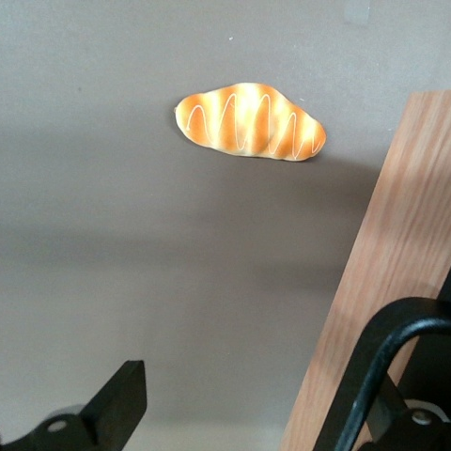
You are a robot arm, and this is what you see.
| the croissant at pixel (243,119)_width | 0.06m |
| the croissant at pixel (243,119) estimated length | 0.13m |
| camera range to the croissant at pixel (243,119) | 0.30m |
